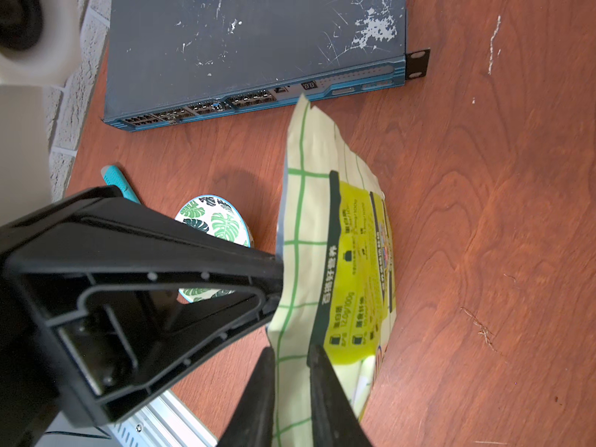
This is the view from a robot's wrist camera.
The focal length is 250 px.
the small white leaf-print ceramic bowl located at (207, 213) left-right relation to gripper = left
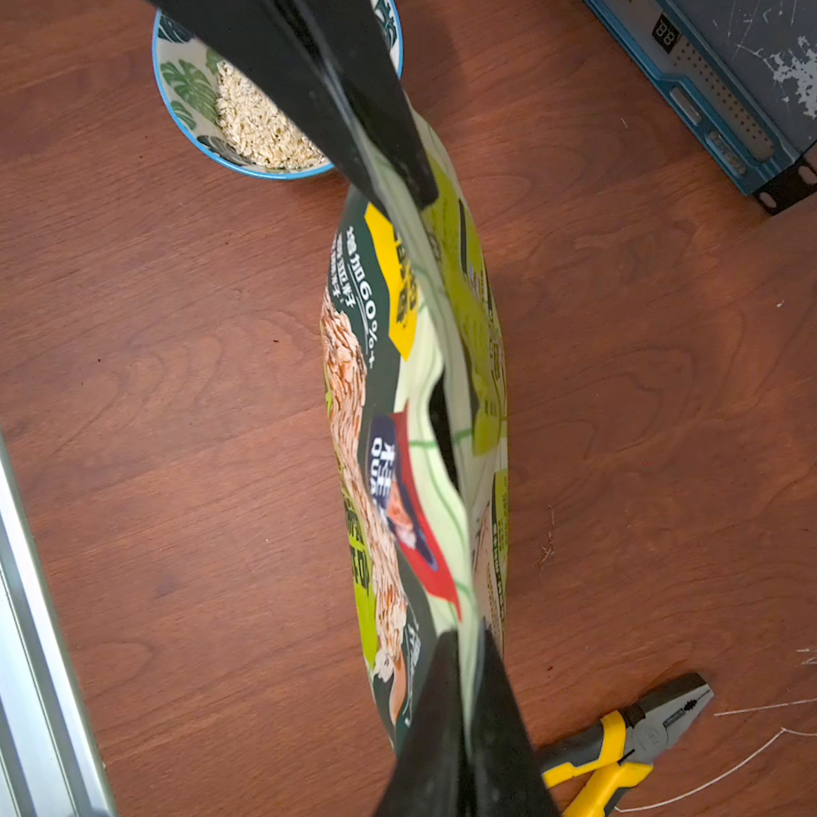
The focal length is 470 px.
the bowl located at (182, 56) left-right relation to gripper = left
